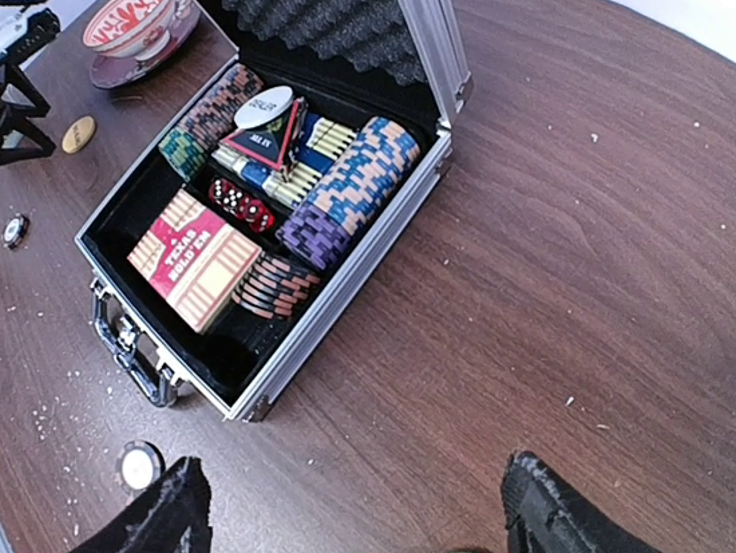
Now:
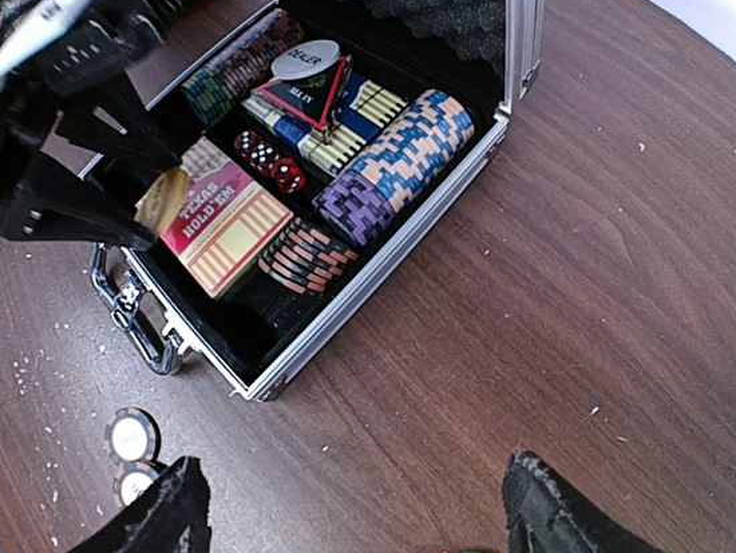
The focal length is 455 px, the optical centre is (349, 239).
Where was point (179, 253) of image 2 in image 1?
[167, 296]
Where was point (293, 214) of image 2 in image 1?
[261, 249]
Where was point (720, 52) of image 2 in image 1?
[671, 30]
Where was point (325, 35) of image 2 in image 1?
[280, 82]
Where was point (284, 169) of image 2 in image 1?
[253, 209]
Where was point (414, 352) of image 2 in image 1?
[384, 364]
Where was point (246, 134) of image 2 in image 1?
[218, 182]
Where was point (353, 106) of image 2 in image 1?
[309, 144]
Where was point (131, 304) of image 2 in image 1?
[129, 346]
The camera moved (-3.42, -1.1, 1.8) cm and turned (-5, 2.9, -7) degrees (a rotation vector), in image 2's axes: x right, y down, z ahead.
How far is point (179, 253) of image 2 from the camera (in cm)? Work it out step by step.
In image 1: (167, 296)
Lens distortion: too large to triangulate
Depth by eye ≈ 25.1 cm
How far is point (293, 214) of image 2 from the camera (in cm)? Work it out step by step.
In image 1: (261, 249)
Lens distortion: small
Without the rotation = (261, 249) rotated by (5, -2.9, 7) degrees = (238, 197)
Shift in x = 238 - 293 = -55 px
Pixels from centre = 238 - 349 = -111 px
Depth = (focal length * move right - pixels from centre * move ahead) / shift = (455 * (-3.42) - (-111) * 1.8) / (-55) = (-1556.1 - (-199.8)) / (-55) = -1356.3 / (-55) = 24.7 cm
